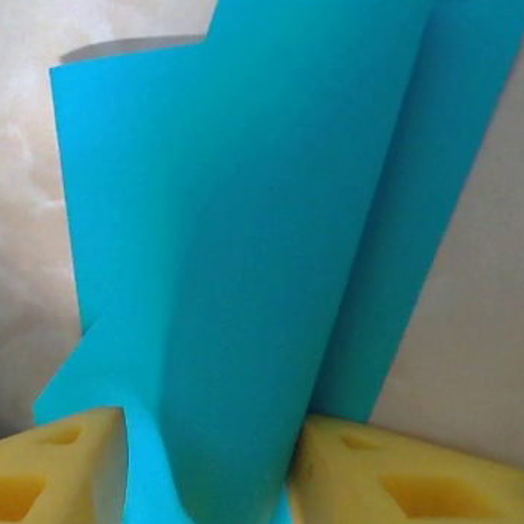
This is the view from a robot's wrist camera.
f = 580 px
Query: Hey, is the teal paper at pixel (225, 159) within 0.8 in of your fingertips right now? True or false?
Result: false
